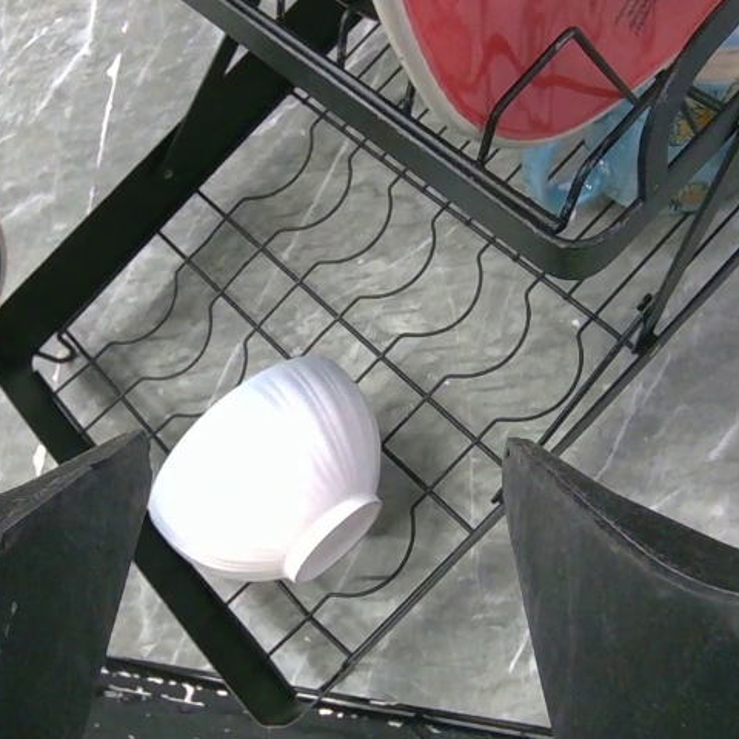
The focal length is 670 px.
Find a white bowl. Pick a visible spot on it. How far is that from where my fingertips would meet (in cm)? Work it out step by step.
Where the fingertips would meet: pixel (321, 450), depth ≈ 14.9 cm
White bowl: pixel (265, 504), depth ≈ 28.2 cm
Forward = object depth - fingertip depth = 28.2 - 14.9 = 13.3 cm
Right of the fingertips ≈ -2.9 cm
Down from the fingertips ≈ 3.9 cm
Total distance = √(forward² + right² + down²) = √(13.3² + (-2.9)² + 3.9²) = 14.2 cm
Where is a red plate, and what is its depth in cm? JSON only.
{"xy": [468, 42], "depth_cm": 11.5}
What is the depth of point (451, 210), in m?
0.387
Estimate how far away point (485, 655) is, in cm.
34.5
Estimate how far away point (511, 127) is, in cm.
14.4
